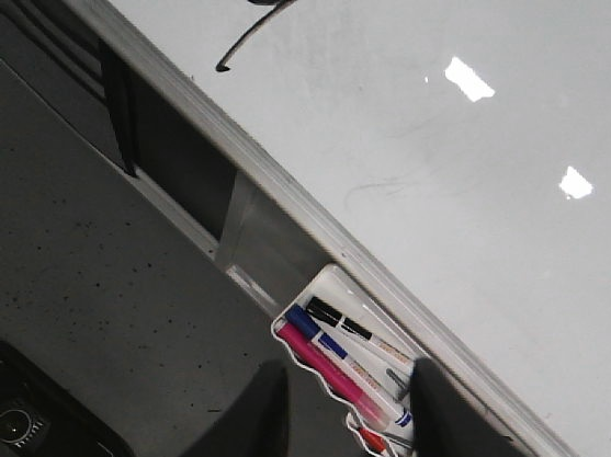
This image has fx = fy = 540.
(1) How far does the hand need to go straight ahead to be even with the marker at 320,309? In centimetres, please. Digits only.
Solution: 33.1
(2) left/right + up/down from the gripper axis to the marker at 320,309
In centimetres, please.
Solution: 2.7 left; 14.6 down
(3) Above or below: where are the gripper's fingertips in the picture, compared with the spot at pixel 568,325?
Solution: below
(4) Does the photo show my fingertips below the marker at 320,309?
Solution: yes
